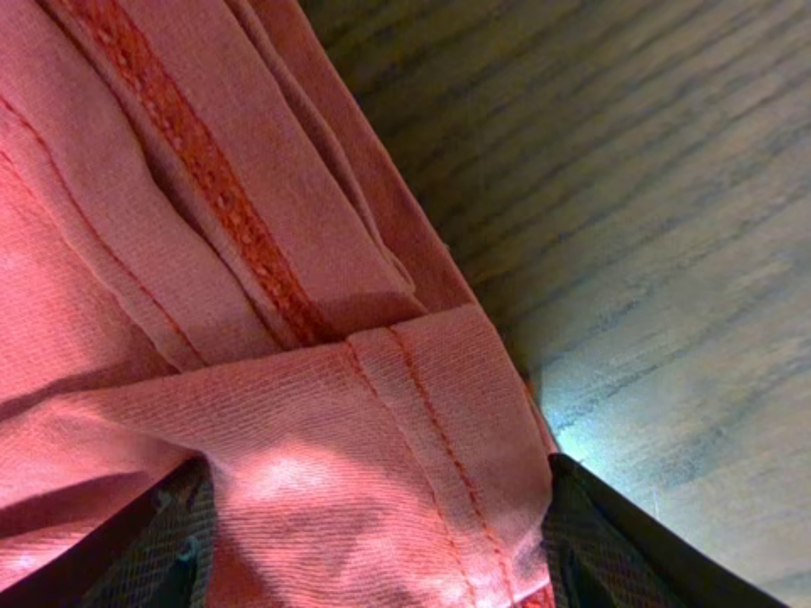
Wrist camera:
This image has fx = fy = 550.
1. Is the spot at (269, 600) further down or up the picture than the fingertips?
down
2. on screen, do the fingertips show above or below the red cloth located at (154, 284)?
below
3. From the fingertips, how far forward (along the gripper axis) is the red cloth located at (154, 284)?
0.7 cm
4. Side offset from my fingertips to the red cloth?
3.4 cm to the left
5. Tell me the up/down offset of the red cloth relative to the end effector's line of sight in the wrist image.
3.8 cm up
